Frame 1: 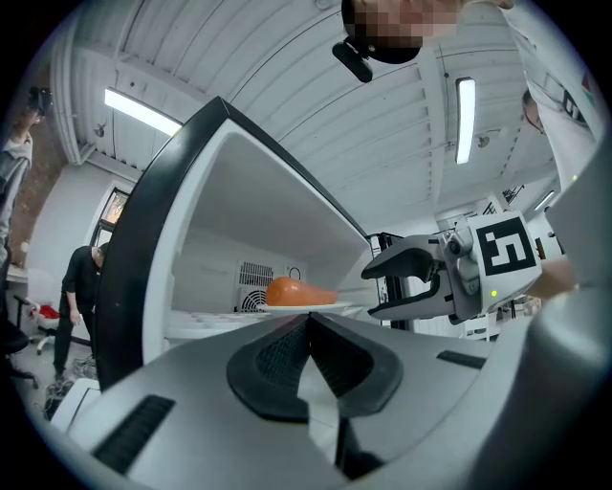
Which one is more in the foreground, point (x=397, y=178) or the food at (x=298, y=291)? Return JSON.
{"estimate": "food at (x=298, y=291)"}

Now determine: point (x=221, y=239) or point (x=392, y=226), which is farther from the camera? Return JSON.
{"estimate": "point (x=392, y=226)"}

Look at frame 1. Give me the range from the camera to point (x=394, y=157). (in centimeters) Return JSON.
{"estimate_cm": 162.4}

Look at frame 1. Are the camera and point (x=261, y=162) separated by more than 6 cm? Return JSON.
{"estimate": true}

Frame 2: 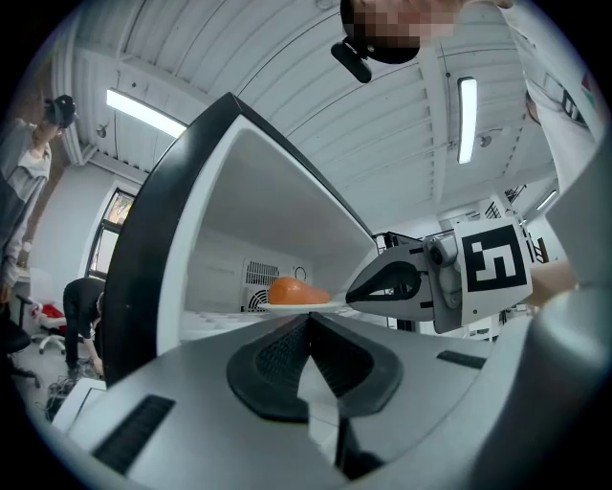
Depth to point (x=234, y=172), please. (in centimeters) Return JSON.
{"estimate_cm": 12.8}

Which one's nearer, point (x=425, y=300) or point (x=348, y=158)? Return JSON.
{"estimate": "point (x=425, y=300)"}

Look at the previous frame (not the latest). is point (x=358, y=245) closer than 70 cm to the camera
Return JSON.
{"estimate": true}

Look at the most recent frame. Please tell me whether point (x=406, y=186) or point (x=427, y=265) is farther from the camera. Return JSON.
{"estimate": "point (x=406, y=186)"}

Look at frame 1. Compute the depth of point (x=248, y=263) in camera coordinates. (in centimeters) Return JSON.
{"estimate_cm": 29.0}

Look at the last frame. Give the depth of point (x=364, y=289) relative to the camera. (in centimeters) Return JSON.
{"estimate_cm": 16.8}

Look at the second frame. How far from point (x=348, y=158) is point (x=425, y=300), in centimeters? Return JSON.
{"estimate_cm": 203.8}

